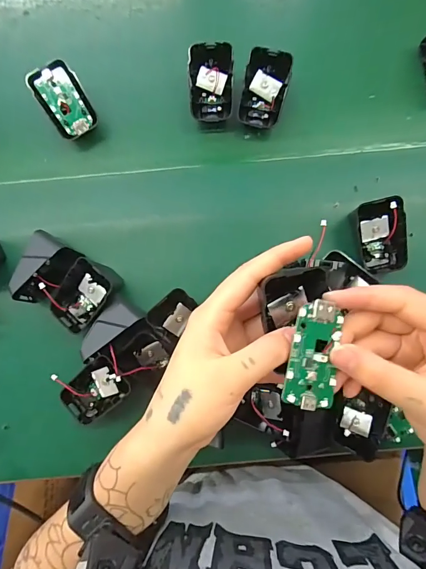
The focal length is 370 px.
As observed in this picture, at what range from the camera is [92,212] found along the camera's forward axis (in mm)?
398

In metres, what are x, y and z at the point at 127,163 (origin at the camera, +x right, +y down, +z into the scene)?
(-0.093, -0.132, 0.400)

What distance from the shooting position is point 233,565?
0.23 metres

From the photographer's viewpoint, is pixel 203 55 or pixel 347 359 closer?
pixel 347 359

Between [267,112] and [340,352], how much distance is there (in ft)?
0.88

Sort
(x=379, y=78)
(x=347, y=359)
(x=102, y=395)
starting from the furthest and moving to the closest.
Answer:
(x=379, y=78) > (x=102, y=395) > (x=347, y=359)

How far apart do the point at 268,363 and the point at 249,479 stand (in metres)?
0.24

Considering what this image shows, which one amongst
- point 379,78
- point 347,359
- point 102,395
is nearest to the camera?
point 347,359

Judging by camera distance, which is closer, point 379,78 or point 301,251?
point 301,251

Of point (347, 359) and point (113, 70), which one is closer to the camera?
point (347, 359)

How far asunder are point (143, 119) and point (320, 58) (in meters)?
0.20

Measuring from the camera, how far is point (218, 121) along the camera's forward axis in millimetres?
382

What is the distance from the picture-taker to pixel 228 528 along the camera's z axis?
0.28 meters

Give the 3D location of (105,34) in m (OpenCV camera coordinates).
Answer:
(-0.118, -0.275, 0.402)

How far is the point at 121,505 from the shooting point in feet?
0.81

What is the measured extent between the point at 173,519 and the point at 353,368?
0.653 ft

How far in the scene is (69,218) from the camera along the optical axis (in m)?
0.39

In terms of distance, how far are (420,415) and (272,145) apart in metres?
0.29

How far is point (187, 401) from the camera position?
0.21 m

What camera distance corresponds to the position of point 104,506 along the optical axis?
0.821 feet

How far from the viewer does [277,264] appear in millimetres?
231

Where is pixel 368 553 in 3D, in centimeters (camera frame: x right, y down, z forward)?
(10.7, 18.4, 25.0)

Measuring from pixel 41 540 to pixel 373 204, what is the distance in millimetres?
385
